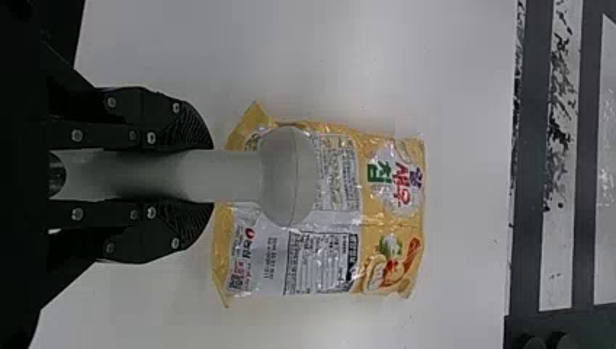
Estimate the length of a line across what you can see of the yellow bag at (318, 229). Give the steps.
Actual size ≈ 15.5 cm
Edge pixels: (317, 293), (320, 123)
Apparent size = √((320 - 317)² + (293 - 123)²) = 170 px
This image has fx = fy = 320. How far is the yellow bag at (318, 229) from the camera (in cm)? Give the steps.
Depth = focal length × actual size / apparent size = 320 × 15.5 / 170 = 29.2 cm
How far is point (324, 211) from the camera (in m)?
0.276
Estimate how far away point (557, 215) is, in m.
2.055
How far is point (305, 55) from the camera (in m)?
0.344
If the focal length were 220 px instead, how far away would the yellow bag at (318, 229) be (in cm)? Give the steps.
Depth = focal length × actual size / apparent size = 220 × 15.5 / 170 = 20.1 cm
